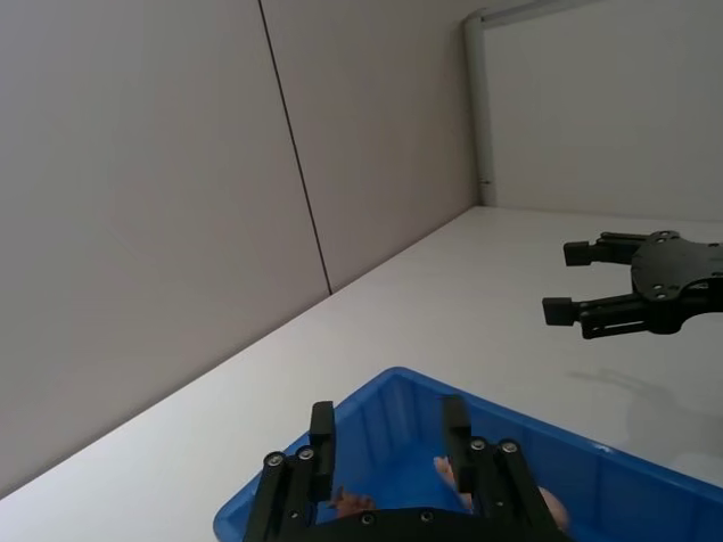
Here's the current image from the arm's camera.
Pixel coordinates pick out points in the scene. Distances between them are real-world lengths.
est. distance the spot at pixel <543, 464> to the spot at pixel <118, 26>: 517 mm.
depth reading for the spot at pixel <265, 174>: 562 mm.
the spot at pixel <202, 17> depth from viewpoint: 477 mm.
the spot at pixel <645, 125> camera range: 649 mm.
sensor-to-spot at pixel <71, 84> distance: 401 mm.
